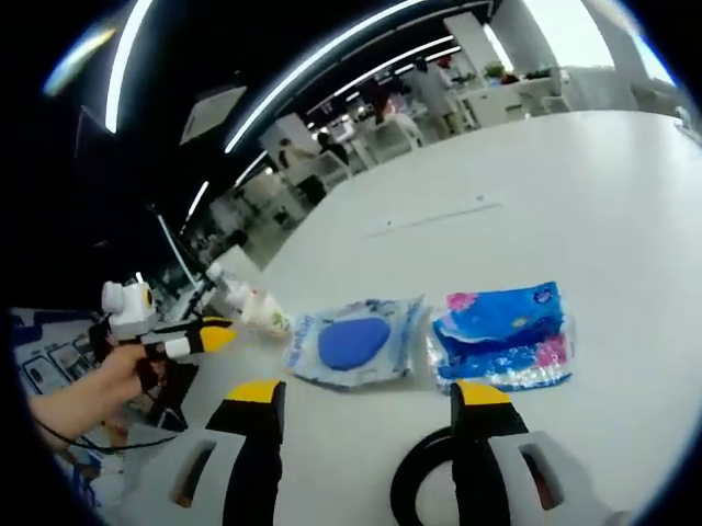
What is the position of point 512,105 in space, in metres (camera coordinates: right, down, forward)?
(1.940, -2.185, 1.923)

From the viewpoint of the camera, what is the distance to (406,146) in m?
2.148

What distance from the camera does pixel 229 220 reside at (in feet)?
13.992

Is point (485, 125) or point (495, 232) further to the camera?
point (485, 125)

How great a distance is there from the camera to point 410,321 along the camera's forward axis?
0.244 meters

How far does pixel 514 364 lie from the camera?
0.159m

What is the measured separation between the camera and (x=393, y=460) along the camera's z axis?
158 millimetres

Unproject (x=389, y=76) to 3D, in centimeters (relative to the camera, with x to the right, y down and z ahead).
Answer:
(35.3, -259.7, 219.7)

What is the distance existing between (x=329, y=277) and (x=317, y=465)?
342 mm

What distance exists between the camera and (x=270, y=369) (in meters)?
0.349

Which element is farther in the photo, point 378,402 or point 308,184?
point 308,184

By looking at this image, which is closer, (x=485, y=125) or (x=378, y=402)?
(x=378, y=402)

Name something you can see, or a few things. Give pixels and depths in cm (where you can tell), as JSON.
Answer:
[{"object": "cable", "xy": [423, 480]}, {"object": "wipes pack", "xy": [354, 342], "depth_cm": 28.2}]

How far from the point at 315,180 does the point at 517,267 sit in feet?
10.318

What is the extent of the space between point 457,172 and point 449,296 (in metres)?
0.399

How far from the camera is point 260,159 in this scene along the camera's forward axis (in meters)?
3.984

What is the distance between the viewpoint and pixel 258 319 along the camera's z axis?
35.5 cm

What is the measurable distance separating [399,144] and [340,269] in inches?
86.87
